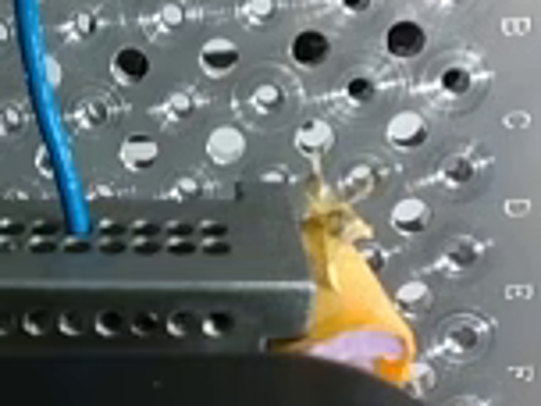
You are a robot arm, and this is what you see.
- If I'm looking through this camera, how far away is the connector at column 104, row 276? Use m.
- 0.108 m, roughly.
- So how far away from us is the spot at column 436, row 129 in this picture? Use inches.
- 10.3 in.
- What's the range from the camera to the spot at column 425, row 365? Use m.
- Depth: 0.281 m.
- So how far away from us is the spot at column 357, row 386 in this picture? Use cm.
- I'd say 8.8 cm.
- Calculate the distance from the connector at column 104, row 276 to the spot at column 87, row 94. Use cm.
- It comes to 14.6 cm.
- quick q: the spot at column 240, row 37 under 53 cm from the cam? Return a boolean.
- true
